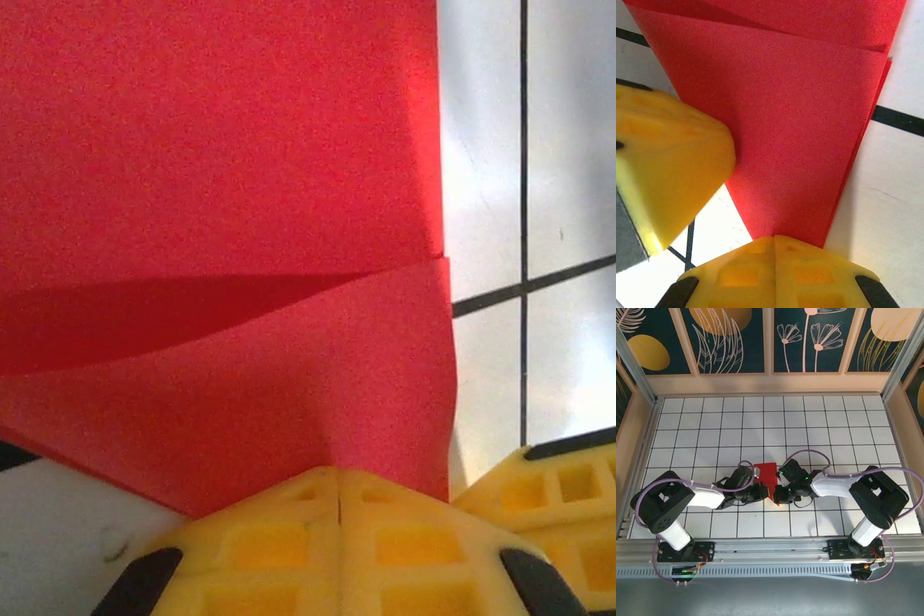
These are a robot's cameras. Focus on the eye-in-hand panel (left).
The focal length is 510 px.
Left or right: which way must the jaws travel to line up with the red paper sheet at pixel (174, 193)? Hmm, left.
How far is the red paper sheet at pixel (174, 193) from me, looking through this camera? Somewhere near 7.0 cm.
State the up/down offset of the red paper sheet at pixel (174, 193) from the gripper's pointing line in the end effector's frame. Around 5.6 cm up, I think.
